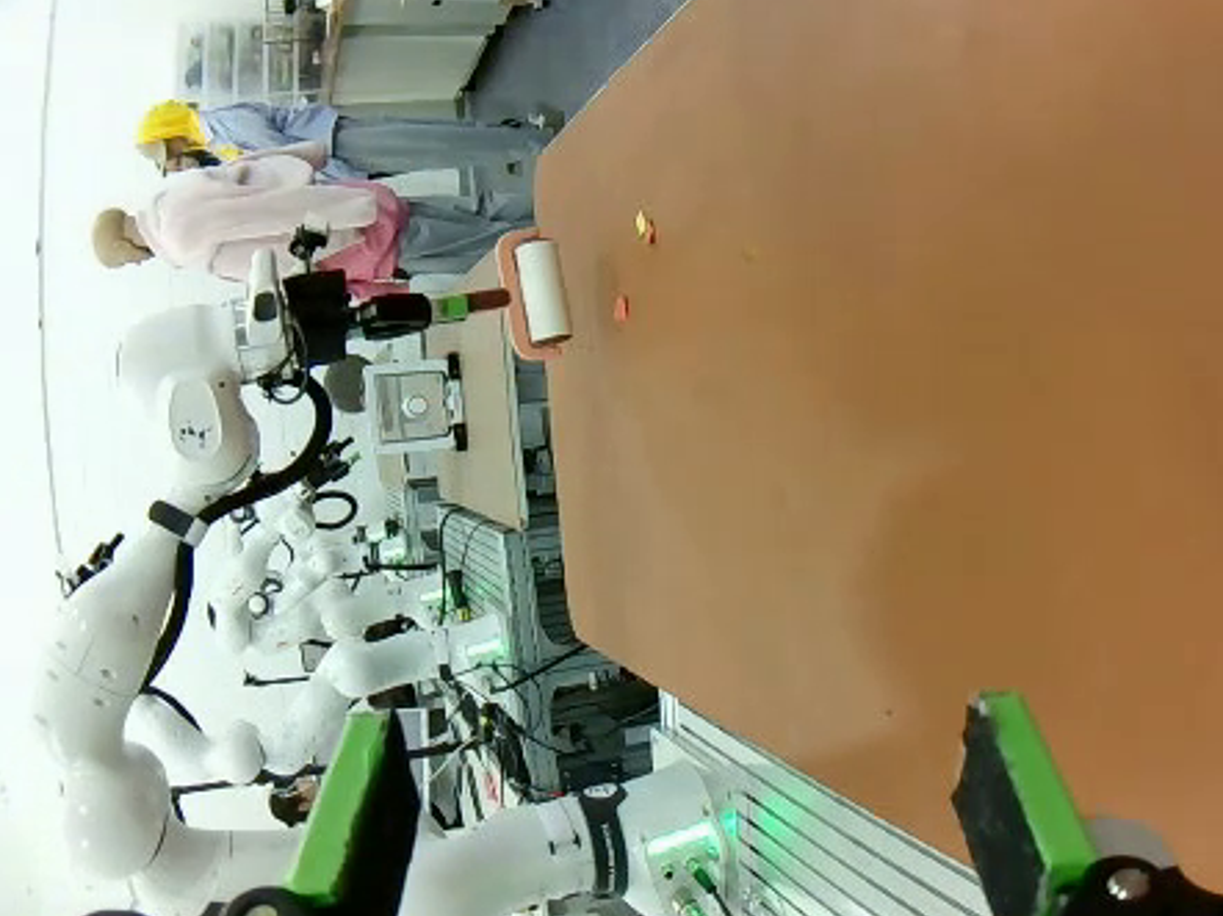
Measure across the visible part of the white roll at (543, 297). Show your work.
Real span ≈ 10.6 cm
Edge pixels: (534, 239), (551, 340)
Span in the image = √((551 - 534)² + (340 - 239)²) = 102 px
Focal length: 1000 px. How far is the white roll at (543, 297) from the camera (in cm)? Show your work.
Depth = focal length × real span / span in the image = 1000 × 10.6 / 102 = 103.9 cm
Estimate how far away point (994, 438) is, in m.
0.48
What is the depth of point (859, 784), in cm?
64.2
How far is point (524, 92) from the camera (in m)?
4.09
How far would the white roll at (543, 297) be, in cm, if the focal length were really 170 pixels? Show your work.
Depth = focal length × real span / span in the image = 170 × 10.6 / 102 = 17.7 cm
